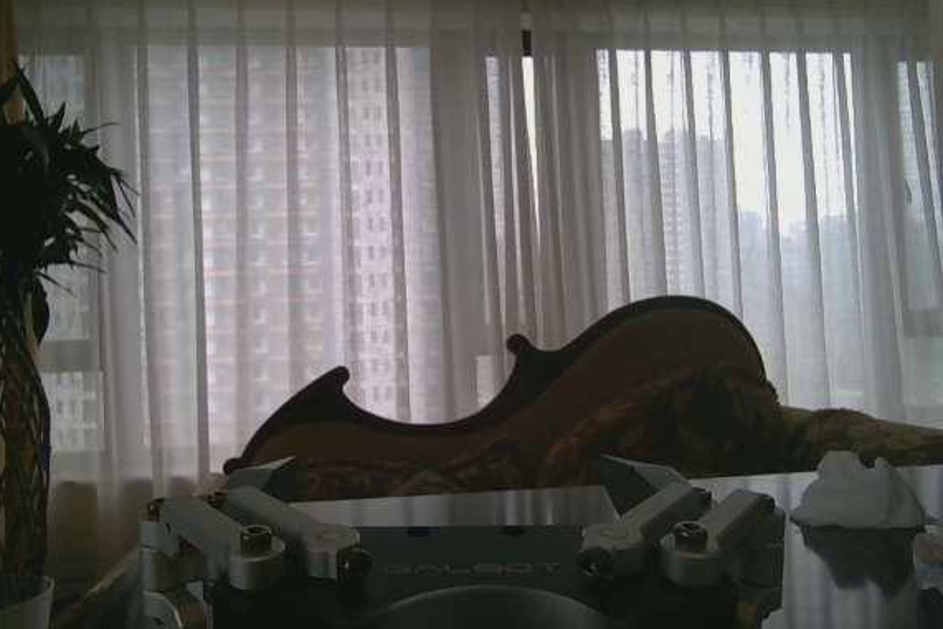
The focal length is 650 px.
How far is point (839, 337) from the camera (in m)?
2.722
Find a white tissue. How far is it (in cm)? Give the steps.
Pixel: (856, 497)
Endpoints: (857, 458), (857, 527)
Size in pixels = 527 − 458 = 69 px
Physical size ≈ 6.0 cm
Depth = focal length × physical size ÷ size in pixels = 650 × 6.0 ÷ 69 = 56.5 cm
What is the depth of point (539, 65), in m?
2.652
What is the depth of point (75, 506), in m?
2.408
